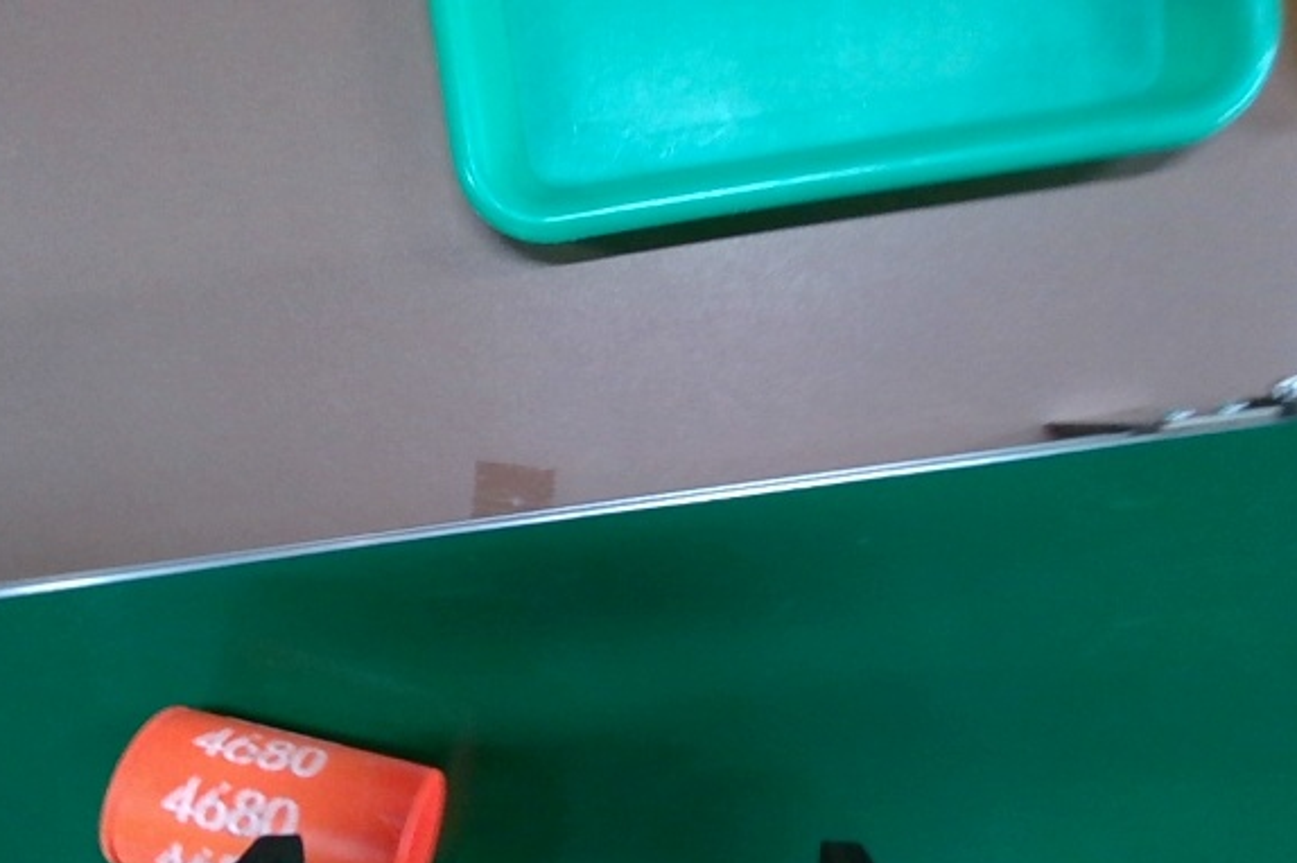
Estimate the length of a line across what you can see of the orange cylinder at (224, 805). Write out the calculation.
Actual span ≈ 8.8 cm
Endpoints: (111, 778), (433, 856)
Span in pixels = √((433 − 111)² + (856 − 778)²) = 331 px
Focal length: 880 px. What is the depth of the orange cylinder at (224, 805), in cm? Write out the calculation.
Depth = focal length × actual span ÷ span in pixels = 880 × 8.8 ÷ 331 = 23.4 cm
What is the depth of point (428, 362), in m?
0.31
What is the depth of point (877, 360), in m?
0.30
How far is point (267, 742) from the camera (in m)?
0.24
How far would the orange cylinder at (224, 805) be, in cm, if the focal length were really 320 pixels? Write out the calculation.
Depth = focal length × actual span ÷ span in pixels = 320 × 8.8 ÷ 331 = 8.5 cm
